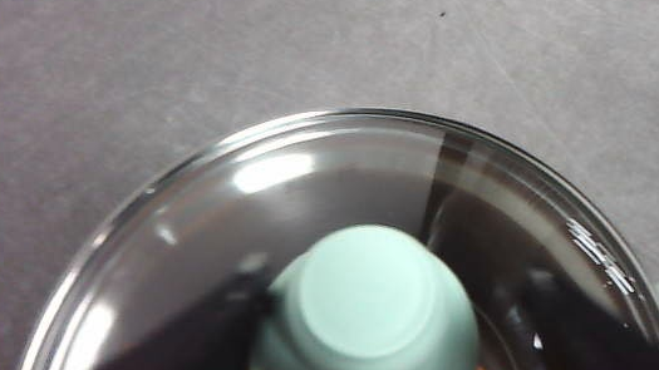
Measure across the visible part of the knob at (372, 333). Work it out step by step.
Real size ≈ 4.4 cm
Endpoints: (259, 333), (478, 333)
Size in pixels = 478 - 259 = 219 px
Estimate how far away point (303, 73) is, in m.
0.39
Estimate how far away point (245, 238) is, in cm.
16.3
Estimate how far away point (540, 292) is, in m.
0.10
